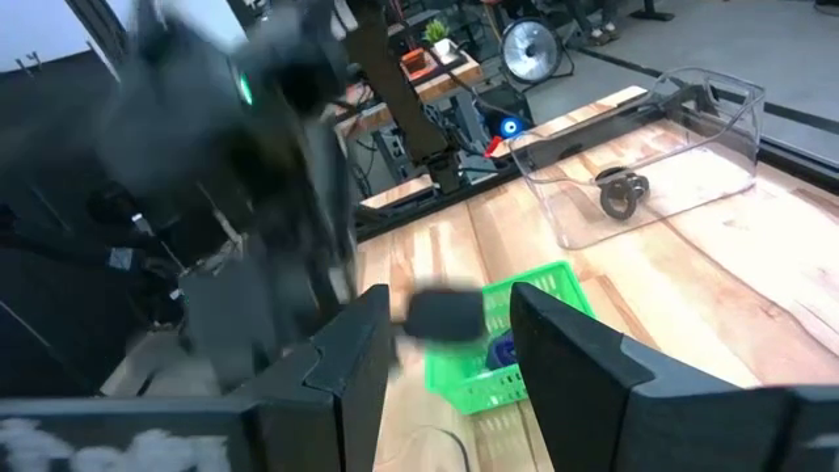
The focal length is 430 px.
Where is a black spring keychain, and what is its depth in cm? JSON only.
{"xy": [624, 189], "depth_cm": 46.6}
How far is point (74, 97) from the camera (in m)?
2.767
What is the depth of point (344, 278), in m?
0.203
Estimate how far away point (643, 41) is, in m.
3.470
